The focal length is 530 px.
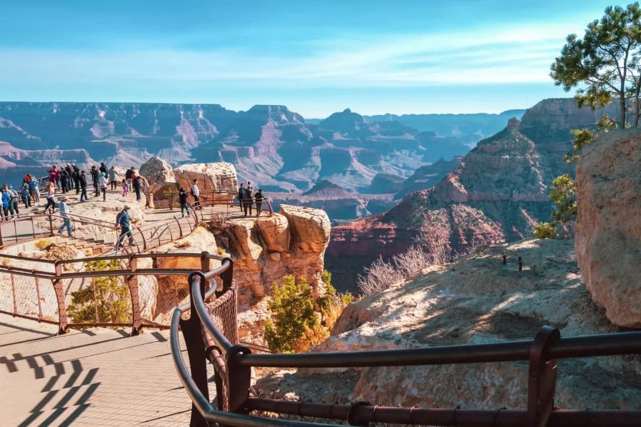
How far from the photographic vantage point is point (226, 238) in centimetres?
2353

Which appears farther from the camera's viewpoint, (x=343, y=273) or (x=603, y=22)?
(x=343, y=273)

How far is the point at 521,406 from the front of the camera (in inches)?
174

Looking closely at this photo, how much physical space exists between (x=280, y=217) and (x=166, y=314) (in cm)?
797

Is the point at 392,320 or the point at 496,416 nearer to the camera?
the point at 496,416

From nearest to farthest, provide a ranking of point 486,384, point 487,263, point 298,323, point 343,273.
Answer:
point 486,384, point 487,263, point 298,323, point 343,273

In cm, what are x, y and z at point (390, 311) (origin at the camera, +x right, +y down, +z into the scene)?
(92, 128, 696)

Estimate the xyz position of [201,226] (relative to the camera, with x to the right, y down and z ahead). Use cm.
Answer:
(-513, 57, 2298)

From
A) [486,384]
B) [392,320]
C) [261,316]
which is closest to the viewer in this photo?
[486,384]

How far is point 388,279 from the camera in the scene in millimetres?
29453

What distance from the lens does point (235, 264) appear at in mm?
23391

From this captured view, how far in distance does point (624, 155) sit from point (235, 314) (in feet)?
13.6

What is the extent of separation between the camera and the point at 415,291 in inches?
304

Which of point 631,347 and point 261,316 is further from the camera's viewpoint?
point 261,316

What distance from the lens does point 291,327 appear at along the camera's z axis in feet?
38.5

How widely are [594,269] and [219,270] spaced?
11.4ft

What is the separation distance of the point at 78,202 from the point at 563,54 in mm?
21612

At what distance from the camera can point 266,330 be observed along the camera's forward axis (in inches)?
486

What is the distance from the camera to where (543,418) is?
5.22 ft

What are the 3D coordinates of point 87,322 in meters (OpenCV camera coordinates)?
(-3.59, 1.69, 8.25)

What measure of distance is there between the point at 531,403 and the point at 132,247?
19.2 meters

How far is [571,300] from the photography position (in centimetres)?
588

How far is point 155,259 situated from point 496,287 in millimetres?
14127
